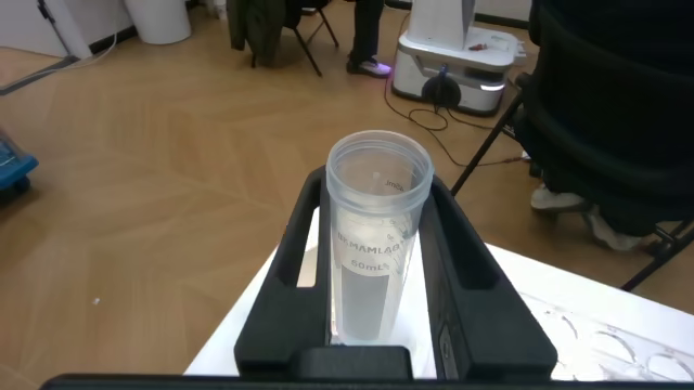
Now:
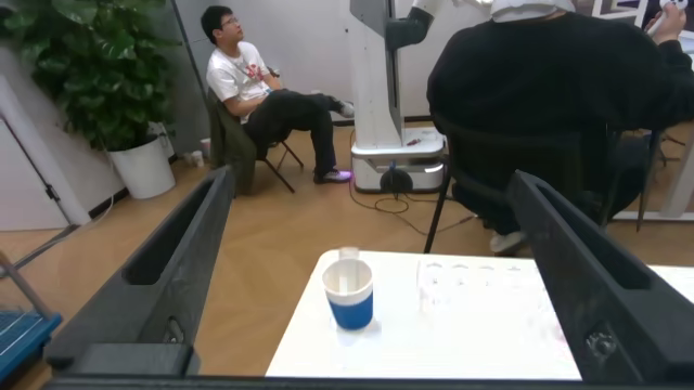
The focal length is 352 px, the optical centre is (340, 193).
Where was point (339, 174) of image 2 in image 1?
[378, 67]
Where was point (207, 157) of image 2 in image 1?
[229, 10]
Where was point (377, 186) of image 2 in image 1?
[418, 92]
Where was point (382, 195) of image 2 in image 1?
[420, 104]
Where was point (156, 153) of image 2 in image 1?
out of view
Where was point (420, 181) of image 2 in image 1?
[470, 98]
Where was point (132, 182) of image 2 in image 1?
[142, 21]
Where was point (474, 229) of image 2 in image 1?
[516, 172]
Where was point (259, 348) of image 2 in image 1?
[242, 246]
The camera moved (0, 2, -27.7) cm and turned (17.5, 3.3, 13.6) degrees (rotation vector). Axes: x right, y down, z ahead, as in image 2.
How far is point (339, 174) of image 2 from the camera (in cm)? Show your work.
Same point in image 1: (378, 67)
Lens distortion: small
Without the rotation = (378, 67) rotated by (-17.5, -3.3, -13.6) degrees = (340, 176)
Parallax in y = 176 - 174 = 2 px, too small to triangulate
Estimated depth ~ 249.2 cm
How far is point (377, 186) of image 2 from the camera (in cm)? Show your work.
Same point in image 1: (418, 92)
Lens distortion: small
Without the rotation = (418, 92) rotated by (-17.5, -3.3, -13.6) degrees = (382, 189)
Parallax in x = 382 - 377 = 5 px, too small to triangulate
Estimated depth ~ 225.4 cm
